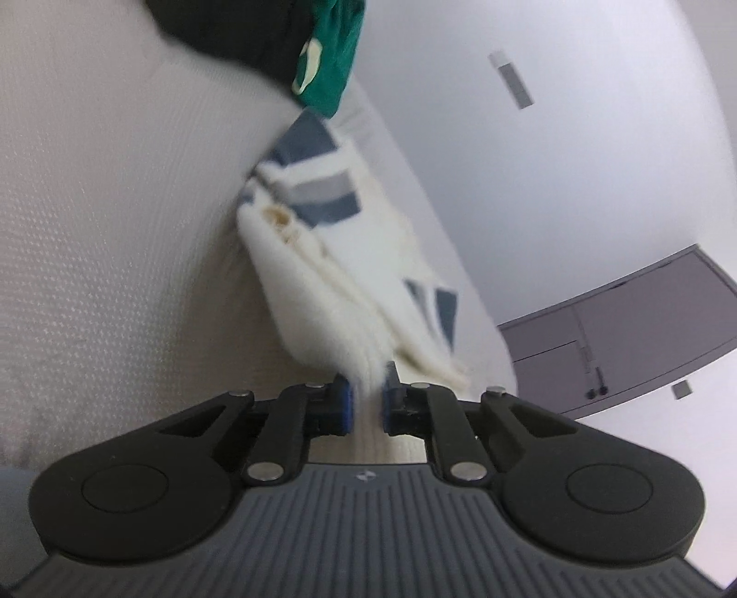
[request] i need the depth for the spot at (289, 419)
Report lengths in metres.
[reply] approximately 0.079 metres
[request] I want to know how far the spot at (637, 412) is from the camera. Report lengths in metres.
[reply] approximately 1.201 metres
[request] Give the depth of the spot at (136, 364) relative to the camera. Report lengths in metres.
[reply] approximately 0.199 metres
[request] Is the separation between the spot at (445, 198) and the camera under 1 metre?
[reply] no
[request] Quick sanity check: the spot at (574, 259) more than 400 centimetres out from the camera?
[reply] no
